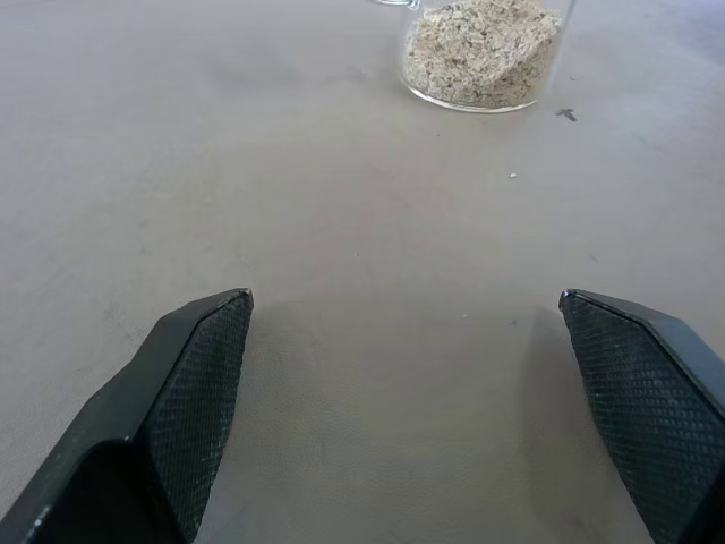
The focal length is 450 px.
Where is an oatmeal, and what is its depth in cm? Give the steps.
Location: (483, 51)
Opposite edges: (406, 54), (553, 54)
Apparent span = 553 - 406 = 147 px
Physical span ≈ 5.9 cm
Distance from the camera = focal length × physical span / apparent span = 450 × 5.9 / 147 = 18.1 cm
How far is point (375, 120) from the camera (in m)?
0.17
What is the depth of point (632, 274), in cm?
12.1
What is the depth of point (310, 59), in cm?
20.4
